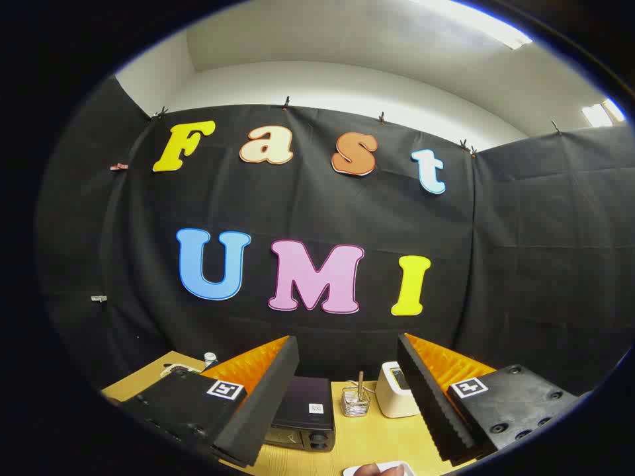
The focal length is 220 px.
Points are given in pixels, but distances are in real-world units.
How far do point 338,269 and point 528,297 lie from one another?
0.862m

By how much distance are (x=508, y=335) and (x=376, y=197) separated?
97.2 centimetres

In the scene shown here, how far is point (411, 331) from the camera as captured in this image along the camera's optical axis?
2.762 ft

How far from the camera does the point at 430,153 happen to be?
0.995 metres

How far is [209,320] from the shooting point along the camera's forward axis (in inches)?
30.74

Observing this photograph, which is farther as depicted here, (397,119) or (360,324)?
(397,119)

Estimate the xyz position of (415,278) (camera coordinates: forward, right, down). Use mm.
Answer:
(878, 433, 208)

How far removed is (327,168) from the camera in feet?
2.976

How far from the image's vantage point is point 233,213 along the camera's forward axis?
0.847 metres

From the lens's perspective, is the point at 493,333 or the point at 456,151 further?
the point at 456,151

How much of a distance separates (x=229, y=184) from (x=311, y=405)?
0.928m

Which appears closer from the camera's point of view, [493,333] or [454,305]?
[493,333]

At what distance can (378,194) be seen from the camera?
915mm

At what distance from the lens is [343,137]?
3.091ft

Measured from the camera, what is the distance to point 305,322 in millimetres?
811

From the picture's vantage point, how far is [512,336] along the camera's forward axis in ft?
1.828

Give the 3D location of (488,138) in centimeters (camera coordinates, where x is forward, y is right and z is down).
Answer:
(115.1, 131.5, -96.2)

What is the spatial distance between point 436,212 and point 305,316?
0.818m

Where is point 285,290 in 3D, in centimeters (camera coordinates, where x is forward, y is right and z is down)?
(82.1, -13.0, 23.3)

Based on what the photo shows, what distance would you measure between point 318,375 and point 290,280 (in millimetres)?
514

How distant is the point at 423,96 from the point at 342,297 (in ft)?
5.538
